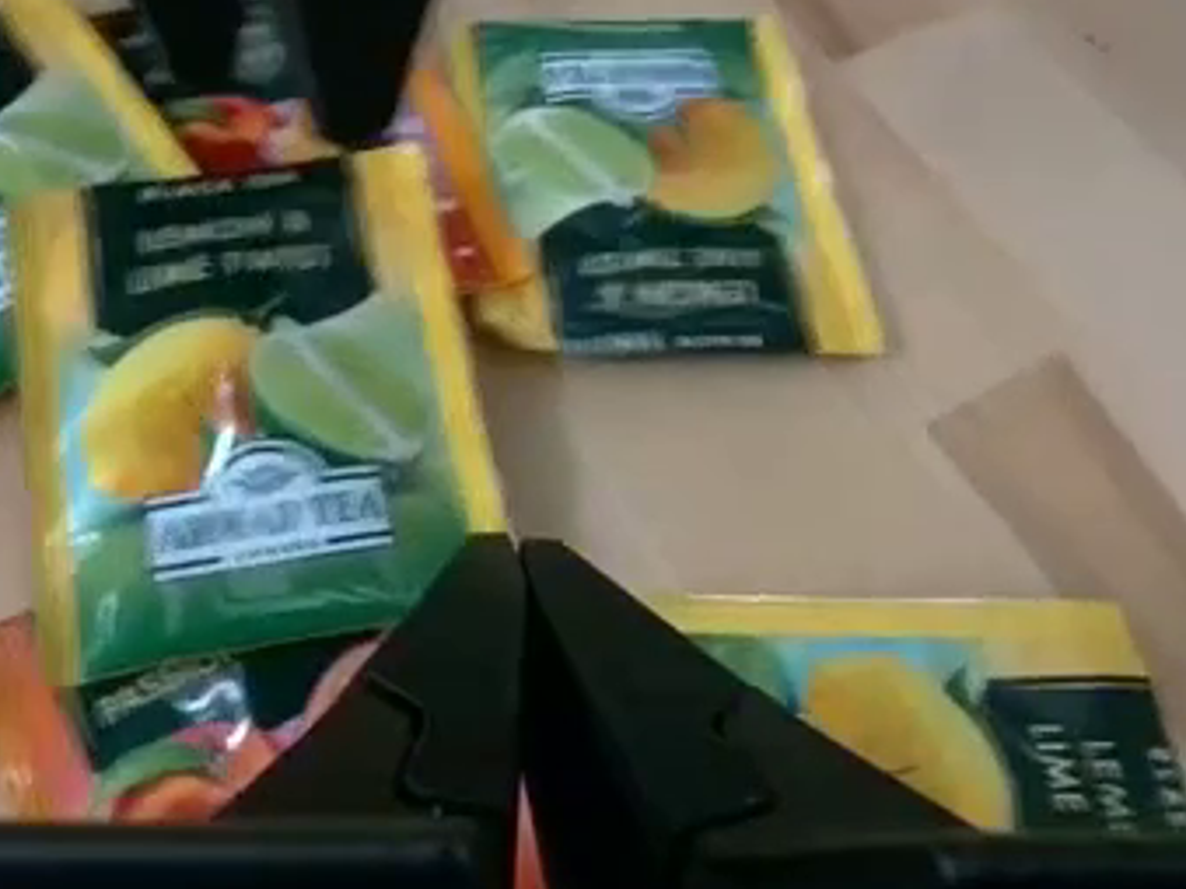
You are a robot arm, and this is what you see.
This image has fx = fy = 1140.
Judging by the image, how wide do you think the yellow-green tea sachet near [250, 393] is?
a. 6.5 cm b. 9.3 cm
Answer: a
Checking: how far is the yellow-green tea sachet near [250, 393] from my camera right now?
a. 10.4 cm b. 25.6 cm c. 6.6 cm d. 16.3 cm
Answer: d
